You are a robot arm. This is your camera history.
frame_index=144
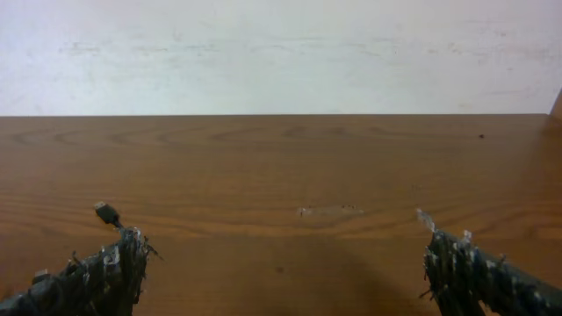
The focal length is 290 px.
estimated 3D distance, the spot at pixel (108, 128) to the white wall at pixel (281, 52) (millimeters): 380
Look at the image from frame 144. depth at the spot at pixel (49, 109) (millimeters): 624
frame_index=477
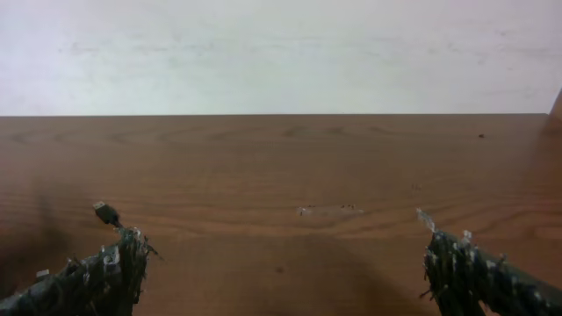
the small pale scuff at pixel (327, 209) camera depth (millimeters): 362
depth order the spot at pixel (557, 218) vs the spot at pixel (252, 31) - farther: spot at pixel (252, 31)
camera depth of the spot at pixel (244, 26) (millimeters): 533
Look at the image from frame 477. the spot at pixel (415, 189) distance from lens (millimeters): 395
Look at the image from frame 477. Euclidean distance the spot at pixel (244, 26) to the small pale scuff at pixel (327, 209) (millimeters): 379
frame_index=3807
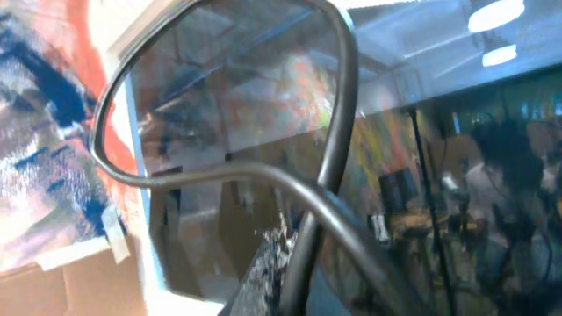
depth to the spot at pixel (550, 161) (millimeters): 393
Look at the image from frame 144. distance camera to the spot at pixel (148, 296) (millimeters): 264
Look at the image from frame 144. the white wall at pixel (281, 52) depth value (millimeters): 556
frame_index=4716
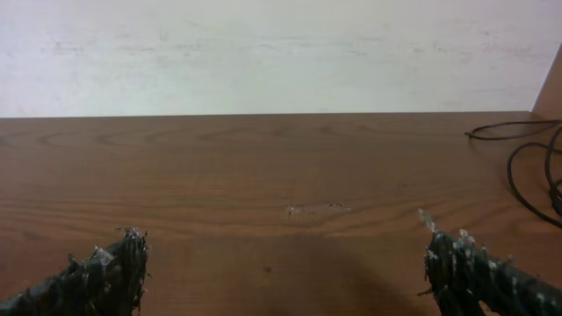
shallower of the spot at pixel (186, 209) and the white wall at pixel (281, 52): spot at pixel (186, 209)
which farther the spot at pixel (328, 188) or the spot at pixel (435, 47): spot at pixel (435, 47)
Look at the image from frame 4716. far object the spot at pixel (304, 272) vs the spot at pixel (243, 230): spot at pixel (243, 230)
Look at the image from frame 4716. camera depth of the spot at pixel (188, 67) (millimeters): 567
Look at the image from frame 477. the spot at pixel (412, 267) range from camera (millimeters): 287
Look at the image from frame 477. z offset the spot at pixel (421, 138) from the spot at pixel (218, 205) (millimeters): 149
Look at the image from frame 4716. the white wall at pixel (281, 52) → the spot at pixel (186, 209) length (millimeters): 355
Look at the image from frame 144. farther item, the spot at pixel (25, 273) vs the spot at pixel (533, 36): spot at pixel (533, 36)
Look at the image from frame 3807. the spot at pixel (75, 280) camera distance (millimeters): 914
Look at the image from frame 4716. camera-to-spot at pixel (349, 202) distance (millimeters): 371
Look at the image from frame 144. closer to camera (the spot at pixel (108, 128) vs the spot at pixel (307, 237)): spot at pixel (307, 237)
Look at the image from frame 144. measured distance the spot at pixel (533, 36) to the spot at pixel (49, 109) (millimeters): 998
